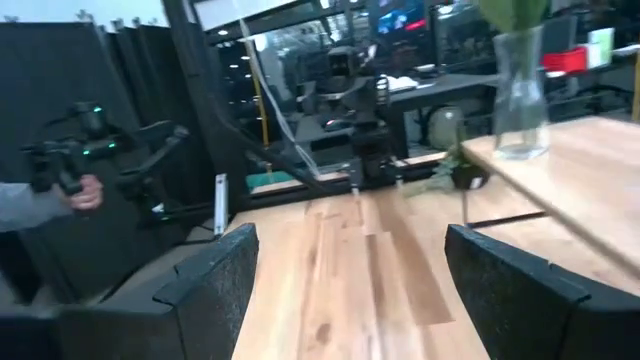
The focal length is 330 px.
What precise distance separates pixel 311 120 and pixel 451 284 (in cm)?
123.6

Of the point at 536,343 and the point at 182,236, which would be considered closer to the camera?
the point at 536,343

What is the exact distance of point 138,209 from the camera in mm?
843

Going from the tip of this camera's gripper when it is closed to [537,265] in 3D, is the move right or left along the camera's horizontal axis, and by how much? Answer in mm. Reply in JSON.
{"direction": "right", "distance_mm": 38}

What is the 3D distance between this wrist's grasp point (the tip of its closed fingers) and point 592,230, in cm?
21.8

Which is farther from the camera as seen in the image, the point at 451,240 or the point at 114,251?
the point at 114,251

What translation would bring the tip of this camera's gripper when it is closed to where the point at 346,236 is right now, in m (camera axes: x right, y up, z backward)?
(0.025, -0.085, -0.493)

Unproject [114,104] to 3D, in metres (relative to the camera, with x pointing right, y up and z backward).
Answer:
(-1.509, 0.540, -2.281)

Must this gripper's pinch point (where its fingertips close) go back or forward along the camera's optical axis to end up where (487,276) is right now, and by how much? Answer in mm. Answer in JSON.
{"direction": "back", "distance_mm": 26}

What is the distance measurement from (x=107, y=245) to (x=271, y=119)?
1.978 m

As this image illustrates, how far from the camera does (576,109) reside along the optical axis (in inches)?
123.94

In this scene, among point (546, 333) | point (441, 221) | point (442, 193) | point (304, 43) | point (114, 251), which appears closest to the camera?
point (546, 333)

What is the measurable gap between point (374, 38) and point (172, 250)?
2.242 metres

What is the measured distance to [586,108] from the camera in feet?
10.294

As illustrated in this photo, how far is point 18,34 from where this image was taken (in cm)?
183.8

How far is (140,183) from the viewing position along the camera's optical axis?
823mm

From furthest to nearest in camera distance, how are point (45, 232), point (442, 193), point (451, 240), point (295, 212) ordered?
1. point (45, 232)
2. point (295, 212)
3. point (442, 193)
4. point (451, 240)

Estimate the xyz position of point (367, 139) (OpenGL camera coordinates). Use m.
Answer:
(0.093, 0.094, -0.745)

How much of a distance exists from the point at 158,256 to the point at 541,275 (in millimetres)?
2950

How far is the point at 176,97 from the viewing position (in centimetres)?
268.1

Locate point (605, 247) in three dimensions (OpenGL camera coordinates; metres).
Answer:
(0.188, -0.045, -0.217)

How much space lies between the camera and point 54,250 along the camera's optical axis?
202.7 cm

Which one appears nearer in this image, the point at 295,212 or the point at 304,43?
the point at 295,212

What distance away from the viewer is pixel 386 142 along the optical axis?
75.6 cm

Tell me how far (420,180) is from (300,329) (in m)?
0.492

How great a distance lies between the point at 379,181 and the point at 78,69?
229.3 centimetres

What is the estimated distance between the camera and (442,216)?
59.7 cm
